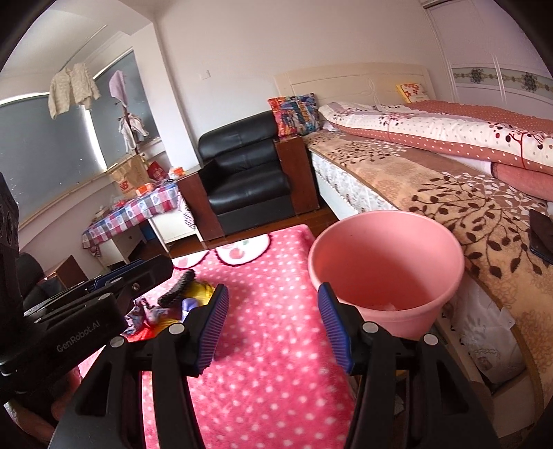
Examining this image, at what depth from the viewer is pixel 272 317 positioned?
0.874 feet

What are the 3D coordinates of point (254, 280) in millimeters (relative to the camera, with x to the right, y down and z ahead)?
(-33, 75, 341)

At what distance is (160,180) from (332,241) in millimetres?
2069

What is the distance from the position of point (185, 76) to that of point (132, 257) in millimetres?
1899

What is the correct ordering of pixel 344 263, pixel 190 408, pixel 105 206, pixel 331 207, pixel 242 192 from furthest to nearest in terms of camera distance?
pixel 105 206
pixel 242 192
pixel 331 207
pixel 344 263
pixel 190 408

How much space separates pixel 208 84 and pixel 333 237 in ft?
6.636

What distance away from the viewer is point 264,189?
1379mm

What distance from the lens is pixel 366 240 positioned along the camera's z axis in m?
0.362

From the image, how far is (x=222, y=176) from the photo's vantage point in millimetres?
1711

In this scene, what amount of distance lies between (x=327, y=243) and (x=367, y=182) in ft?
1.209

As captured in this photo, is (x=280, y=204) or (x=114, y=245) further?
(x=114, y=245)

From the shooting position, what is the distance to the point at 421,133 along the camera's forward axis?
522mm

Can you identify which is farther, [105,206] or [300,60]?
[105,206]

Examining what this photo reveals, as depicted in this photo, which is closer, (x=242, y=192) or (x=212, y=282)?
(x=212, y=282)

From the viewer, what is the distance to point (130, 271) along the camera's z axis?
11.3 centimetres

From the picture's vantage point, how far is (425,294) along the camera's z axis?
1.026 ft

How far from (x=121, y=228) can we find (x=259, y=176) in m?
1.252

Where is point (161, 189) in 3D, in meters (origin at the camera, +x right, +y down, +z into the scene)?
(-0.838, -0.337, 1.402)

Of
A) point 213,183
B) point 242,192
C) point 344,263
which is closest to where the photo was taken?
point 344,263

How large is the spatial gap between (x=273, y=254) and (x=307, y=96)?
5.553 ft

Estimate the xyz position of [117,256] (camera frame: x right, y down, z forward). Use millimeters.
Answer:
(-1520, 207, 1648)

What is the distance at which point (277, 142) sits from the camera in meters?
1.283

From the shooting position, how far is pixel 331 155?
2.920 ft
